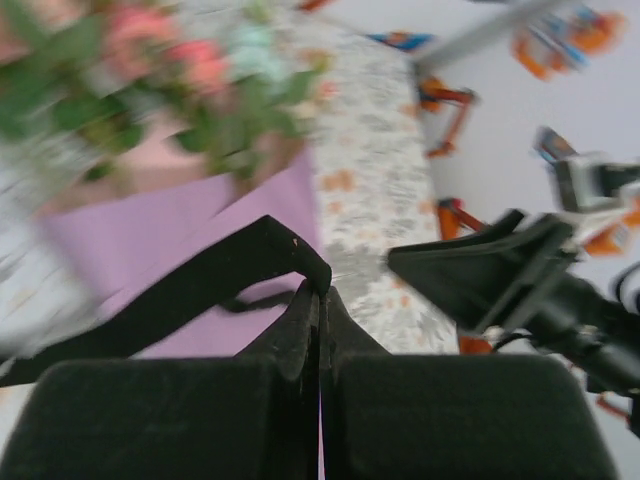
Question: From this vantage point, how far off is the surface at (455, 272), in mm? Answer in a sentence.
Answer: The camera is separated from the surface at (455, 272) by 283mm.

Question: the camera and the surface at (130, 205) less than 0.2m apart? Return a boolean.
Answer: false

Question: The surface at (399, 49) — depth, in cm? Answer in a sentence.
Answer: From the lens, the surface at (399, 49) is about 79.7cm away.

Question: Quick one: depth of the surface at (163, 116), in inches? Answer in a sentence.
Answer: The surface at (163, 116) sits 17.1in from the camera.

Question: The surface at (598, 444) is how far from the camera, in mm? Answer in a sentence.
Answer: The surface at (598, 444) appears at a camera distance of 29mm.

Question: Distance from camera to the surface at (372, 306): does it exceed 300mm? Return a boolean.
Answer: true

